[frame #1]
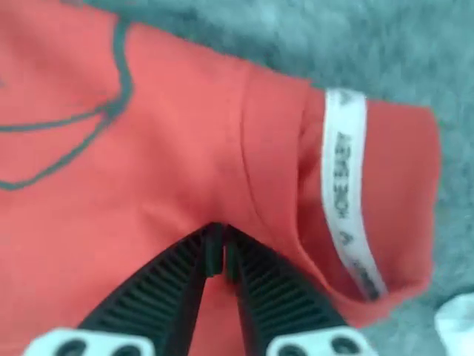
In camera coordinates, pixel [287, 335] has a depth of 8.0 centimeters.
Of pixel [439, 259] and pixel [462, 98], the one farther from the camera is pixel [439, 259].
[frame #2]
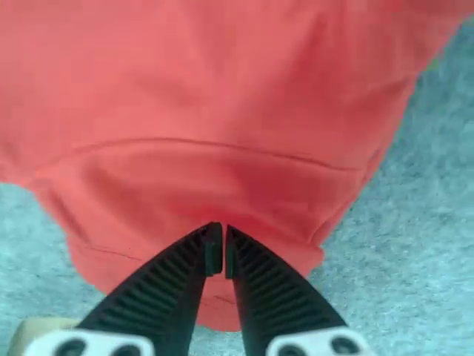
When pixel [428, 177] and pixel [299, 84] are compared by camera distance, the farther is pixel [428, 177].
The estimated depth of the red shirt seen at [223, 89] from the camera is 11.7 centimeters.
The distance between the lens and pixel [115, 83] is 11.9 centimeters.
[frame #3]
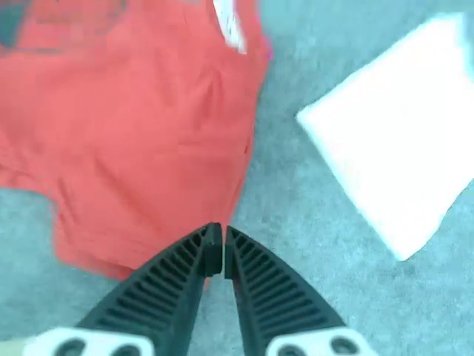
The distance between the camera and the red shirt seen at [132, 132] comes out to 22.8 centimeters.
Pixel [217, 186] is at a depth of 24.3 centimeters.
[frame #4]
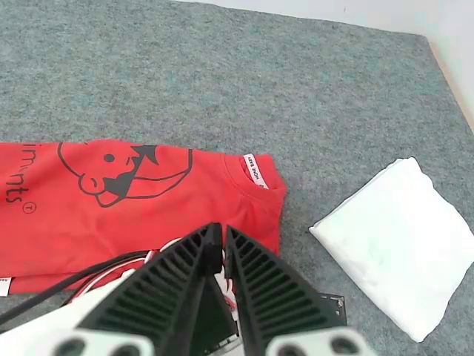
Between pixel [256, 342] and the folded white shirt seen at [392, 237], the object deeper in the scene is the folded white shirt seen at [392, 237].
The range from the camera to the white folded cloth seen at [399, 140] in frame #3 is 27.3 centimeters.
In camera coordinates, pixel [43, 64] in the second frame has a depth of 12.0 centimeters.
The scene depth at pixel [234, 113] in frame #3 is 24.9 centimeters.
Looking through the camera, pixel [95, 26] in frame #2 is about 11.7 centimeters away.
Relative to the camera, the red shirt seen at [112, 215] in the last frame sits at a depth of 32.7 centimeters.
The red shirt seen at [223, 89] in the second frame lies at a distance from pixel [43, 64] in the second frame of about 6.5 centimeters.
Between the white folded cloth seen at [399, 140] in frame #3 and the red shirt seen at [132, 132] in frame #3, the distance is 20.8 centimeters.
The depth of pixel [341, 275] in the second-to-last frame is 26.8 centimeters.
